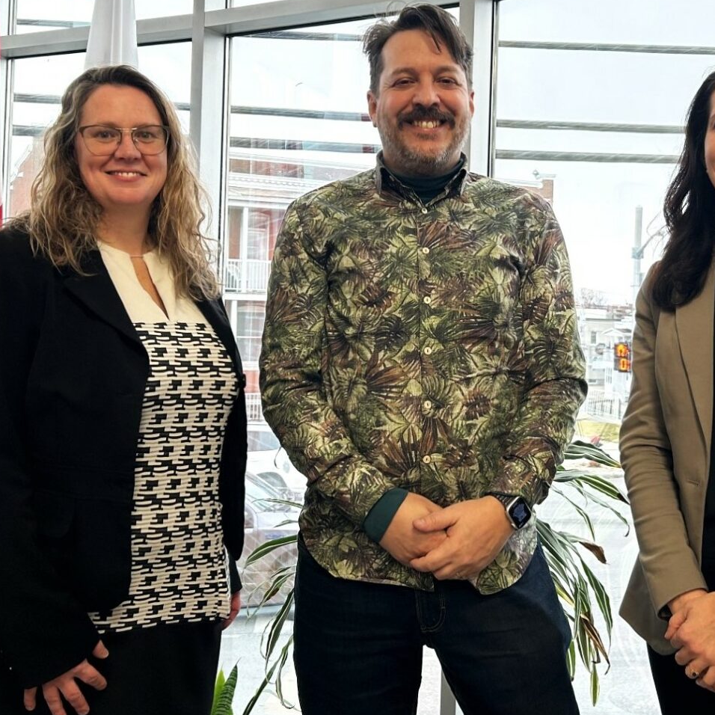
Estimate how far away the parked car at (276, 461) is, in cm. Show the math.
Edges: (248, 431), (298, 504)
Real span ≈ 32.3 cm
Span in the image = sqrt((298 - 248)^2 + (504 - 431)^2) = 88 px
Focal length ≈ 950 px
Distance from the camera = focal length * real span / span in the image = 950 * 32.3 / 88 = 348.7 cm
